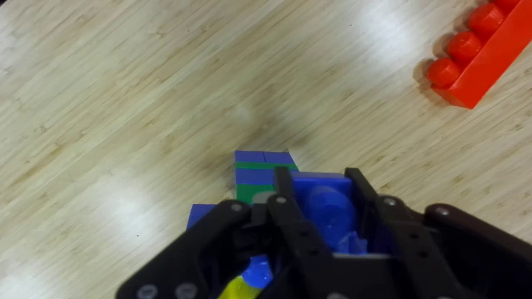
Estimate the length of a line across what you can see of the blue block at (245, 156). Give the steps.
Physical span: about 3.1 cm
Opposite edges: (234, 156), (263, 156)
Span in the image = 263 - 234 = 29 px
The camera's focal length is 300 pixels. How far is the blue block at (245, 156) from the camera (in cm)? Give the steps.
Depth = focal length * physical span / span in the image = 300 * 3.1 / 29 = 32.1 cm
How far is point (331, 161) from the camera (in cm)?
36.2
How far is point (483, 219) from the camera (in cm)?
40.4
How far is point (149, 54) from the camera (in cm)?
30.9
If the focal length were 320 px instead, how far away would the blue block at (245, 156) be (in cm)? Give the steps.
Depth = focal length * physical span / span in the image = 320 * 3.1 / 29 = 34.2 cm
